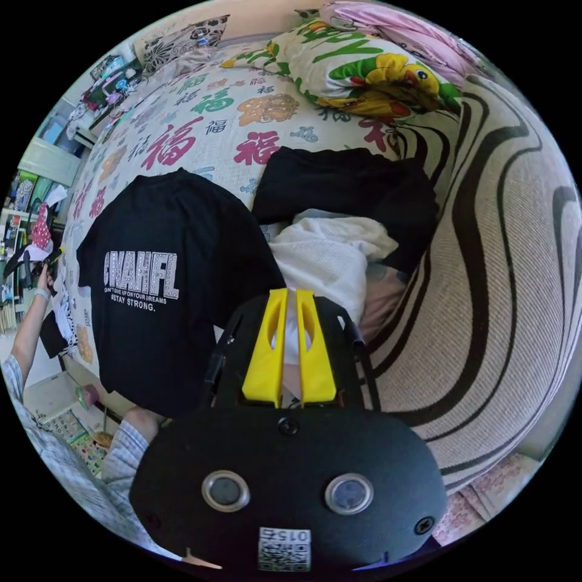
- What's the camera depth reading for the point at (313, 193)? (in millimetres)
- approximately 246 mm
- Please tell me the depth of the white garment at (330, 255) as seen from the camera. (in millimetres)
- approximately 184 mm
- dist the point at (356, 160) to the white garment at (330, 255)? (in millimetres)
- approximately 237 mm
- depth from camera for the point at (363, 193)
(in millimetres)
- approximately 233 mm
